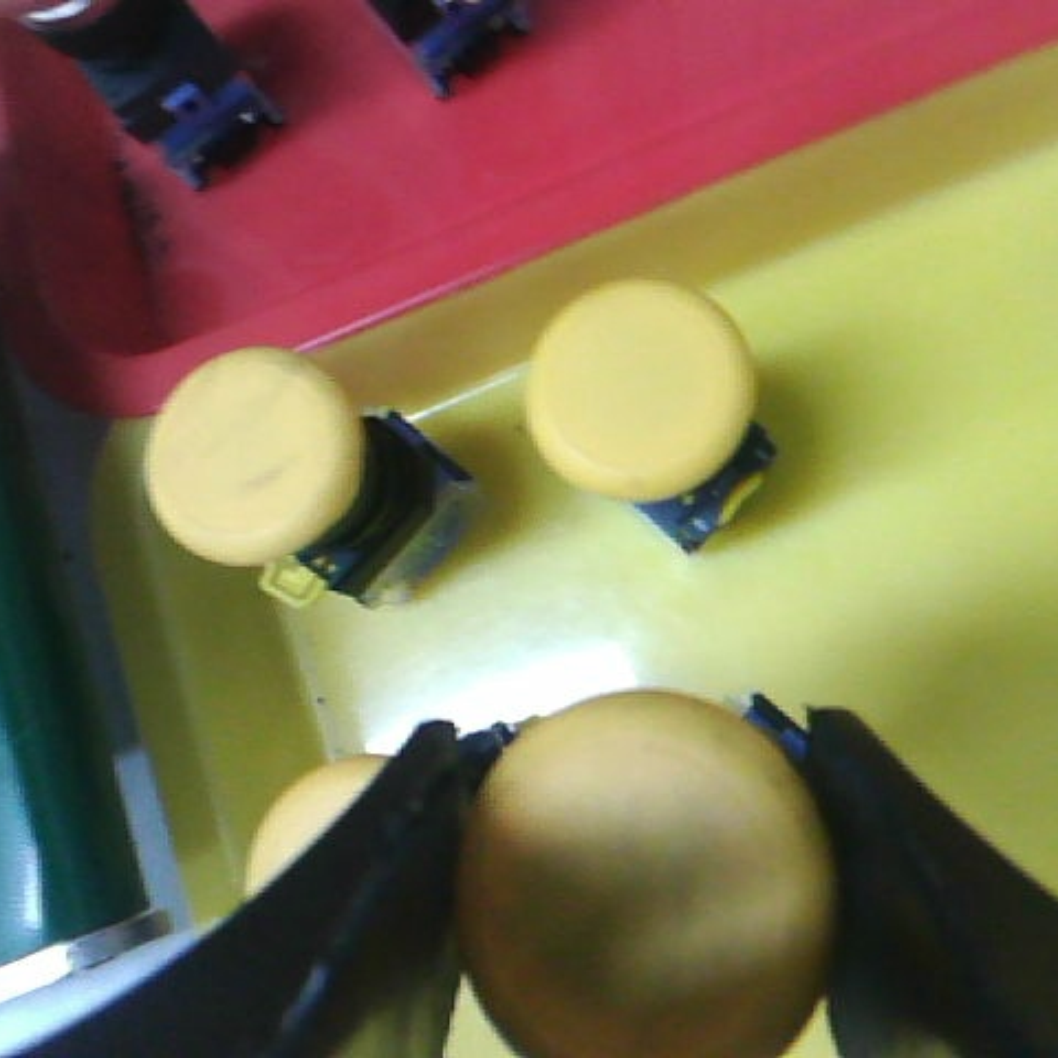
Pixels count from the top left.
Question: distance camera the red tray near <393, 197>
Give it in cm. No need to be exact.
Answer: 27 centimetres.

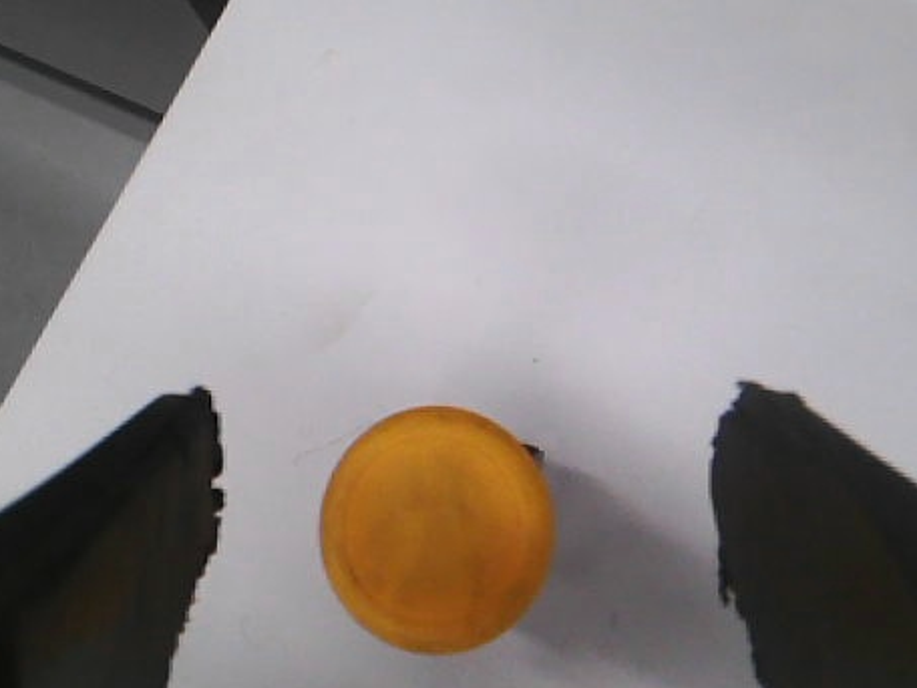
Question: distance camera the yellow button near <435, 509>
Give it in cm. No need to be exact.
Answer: 16 centimetres.

